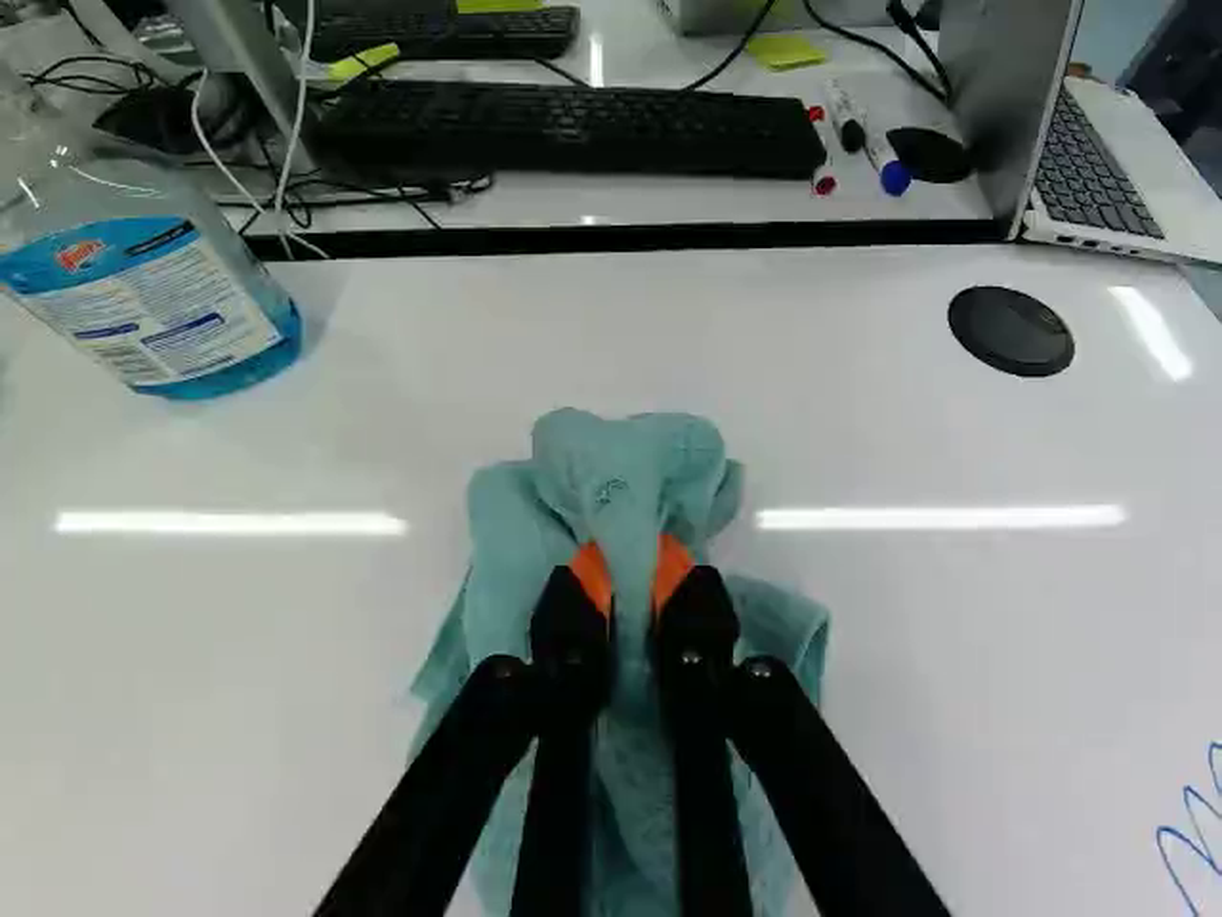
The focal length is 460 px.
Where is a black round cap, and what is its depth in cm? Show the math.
Pixel: (1011, 331)
Opposite edges: (950, 307), (1074, 356)
Size in the image = sqrt((1074 - 950)**2 + (356 - 307)**2) = 133 px
Real size ~ 9.2 cm
Distance from the camera = focal length * real size / size in the image = 460 * 9.2 / 133 = 31.8 cm
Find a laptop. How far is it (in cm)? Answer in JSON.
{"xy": [1087, 163], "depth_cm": 40.6}
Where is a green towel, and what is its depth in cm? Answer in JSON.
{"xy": [629, 476], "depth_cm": 15.1}
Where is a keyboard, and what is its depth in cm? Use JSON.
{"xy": [573, 130], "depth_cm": 38.2}
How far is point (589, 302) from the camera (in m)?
0.342
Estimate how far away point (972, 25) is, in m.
0.385
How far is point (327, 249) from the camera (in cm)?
37.4
